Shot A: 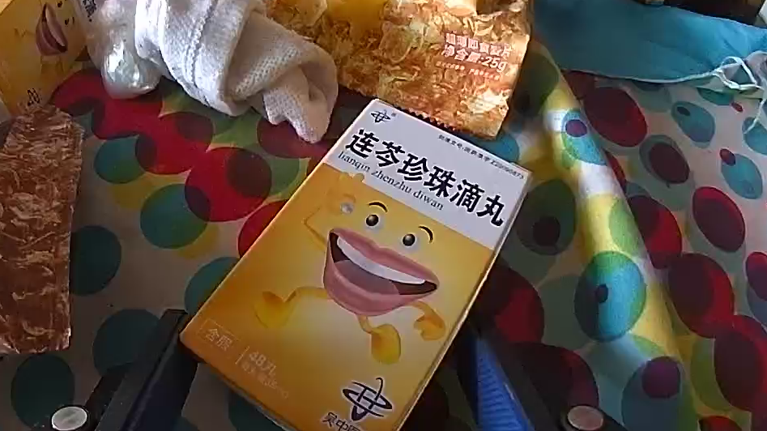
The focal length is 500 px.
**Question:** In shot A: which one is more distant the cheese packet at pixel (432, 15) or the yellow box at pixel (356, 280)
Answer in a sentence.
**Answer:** Of the pair the cheese packet at pixel (432, 15) and the yellow box at pixel (356, 280), the one farther out is the cheese packet.

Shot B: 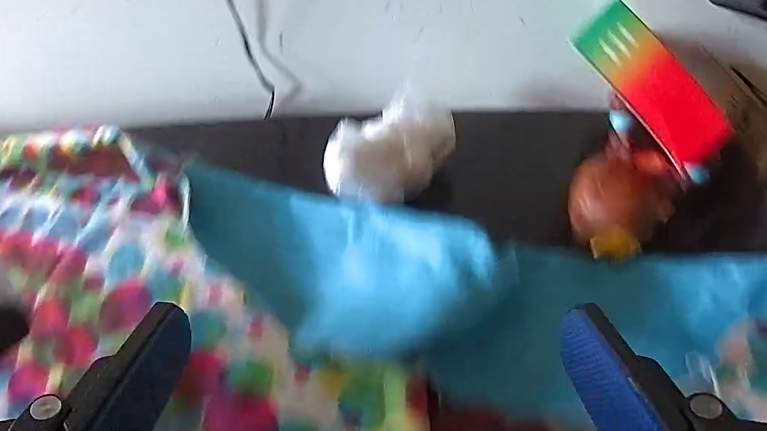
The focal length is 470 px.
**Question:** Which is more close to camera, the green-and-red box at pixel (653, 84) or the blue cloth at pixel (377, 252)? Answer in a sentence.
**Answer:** Checking the green-and-red box at pixel (653, 84) against the blue cloth at pixel (377, 252), the one with less depth is the green-and-red box.

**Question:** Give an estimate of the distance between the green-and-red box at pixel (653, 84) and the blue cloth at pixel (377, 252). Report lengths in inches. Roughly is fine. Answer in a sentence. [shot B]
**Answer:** distance from the green-and-red box at pixel (653, 84) to the blue cloth at pixel (377, 252) is roughly 5 inches

